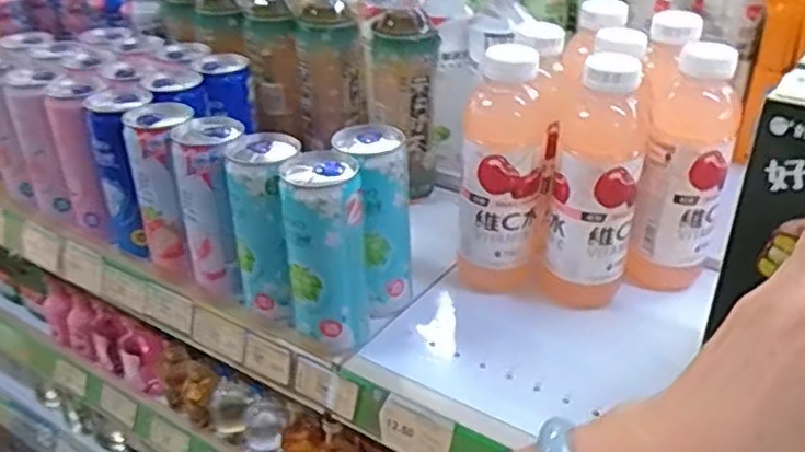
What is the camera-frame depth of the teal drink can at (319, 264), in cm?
55.2
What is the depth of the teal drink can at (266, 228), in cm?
57.2
